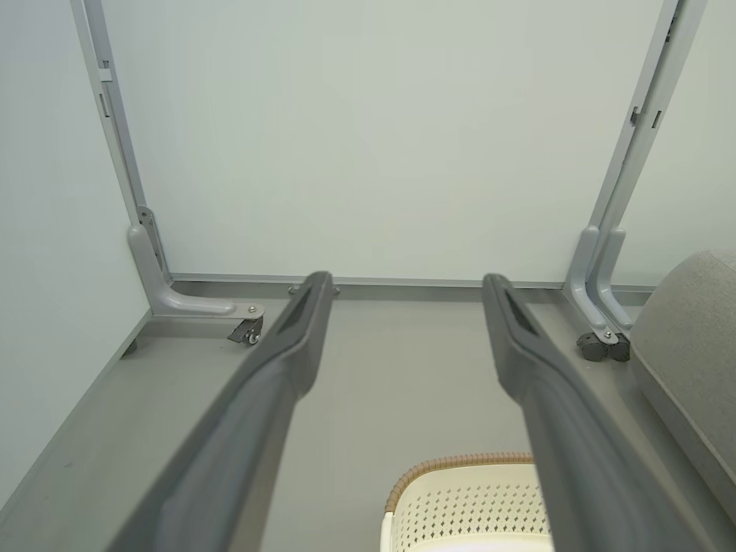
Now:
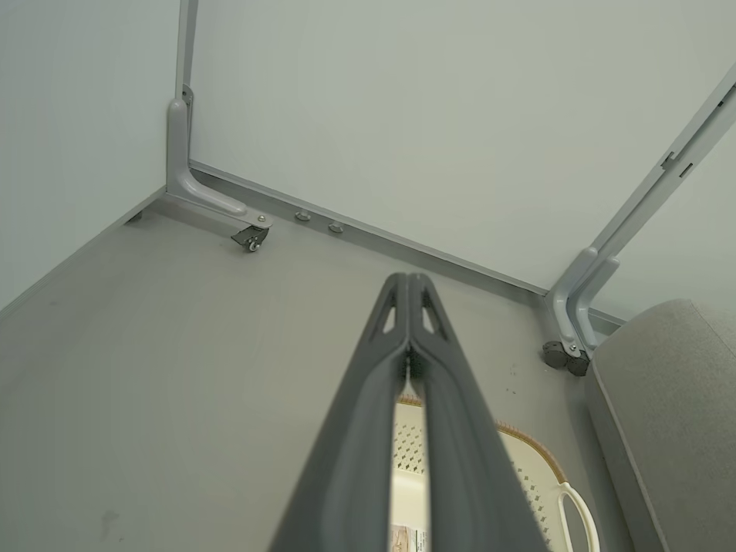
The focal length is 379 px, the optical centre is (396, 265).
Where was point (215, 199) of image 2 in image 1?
[201, 305]
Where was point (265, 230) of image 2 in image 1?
[260, 319]
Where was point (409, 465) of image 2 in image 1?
[469, 527]
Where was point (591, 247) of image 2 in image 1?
[590, 226]
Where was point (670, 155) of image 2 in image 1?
[634, 110]
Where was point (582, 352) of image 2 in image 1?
[619, 336]
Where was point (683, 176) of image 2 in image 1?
[656, 126]
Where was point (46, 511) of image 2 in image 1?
out of view
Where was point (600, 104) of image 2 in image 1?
[543, 87]
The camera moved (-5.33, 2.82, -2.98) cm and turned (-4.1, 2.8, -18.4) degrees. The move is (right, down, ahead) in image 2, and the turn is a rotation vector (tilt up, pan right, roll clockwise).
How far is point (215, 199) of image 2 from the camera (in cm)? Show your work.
Same point in image 1: (201, 305)
Lens distortion: small
With the camera's turn undone = (201, 305) rotated by (4.1, -2.8, 18.4) degrees = (179, 211)
Disparity in x = 179 − 215 = -36 px
Pixels from centre = 179 − 396 = -217 px
Depth = (focal length × move right − pixels from centre × move ahead) / disparity = (379 × (-5.33) − (-217) × (-2.98)) / (-36) = (-2020.07 − 646.66) / (-36) = -2666.73 / (-36) = 74.1 cm
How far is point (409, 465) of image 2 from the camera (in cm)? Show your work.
Same point in image 1: (469, 527)
Lens distortion: small
With the camera's turn undone = (469, 527) rotated by (4.1, -2.8, 18.4) degrees = (370, 495)
Disparity in x = 370 − 409 = -39 px
Pixels from centre = 370 − 396 = -26 px
Depth = (focal length × move right − pixels from centre × move ahead) / disparity = (379 × (-5.33) − (-26) × (-2.98)) / (-39) = (-2020.07 − 77.48) / (-39) = -2097.55 / (-39) = 53.8 cm
